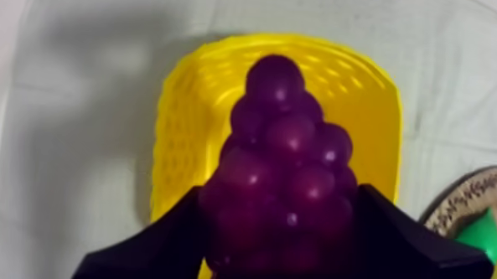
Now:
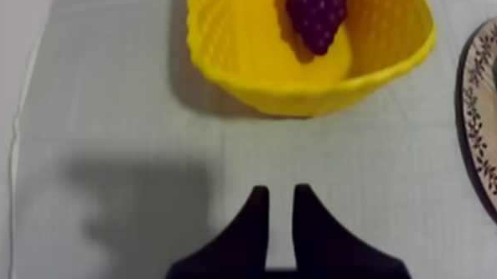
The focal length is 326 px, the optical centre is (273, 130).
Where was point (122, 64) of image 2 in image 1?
[87, 173]
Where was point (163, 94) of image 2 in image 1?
[127, 218]
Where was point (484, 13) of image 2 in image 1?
[468, 164]
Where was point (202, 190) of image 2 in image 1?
out of view
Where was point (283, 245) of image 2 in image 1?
out of view
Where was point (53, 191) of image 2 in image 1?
[32, 271]
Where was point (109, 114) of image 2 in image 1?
[77, 222]
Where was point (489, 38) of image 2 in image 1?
[458, 199]
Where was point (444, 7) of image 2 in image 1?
[429, 158]
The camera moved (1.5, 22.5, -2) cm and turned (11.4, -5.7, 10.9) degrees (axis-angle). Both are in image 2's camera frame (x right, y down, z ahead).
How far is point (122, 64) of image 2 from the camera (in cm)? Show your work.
Match in image 1: (87, 173)
Lens distortion: too large to triangulate
Depth by eye ≈ 34.0 cm
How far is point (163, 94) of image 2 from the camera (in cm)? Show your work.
Match in image 1: (127, 218)
Lens distortion: too large to triangulate
Depth by eye ≈ 33.0 cm
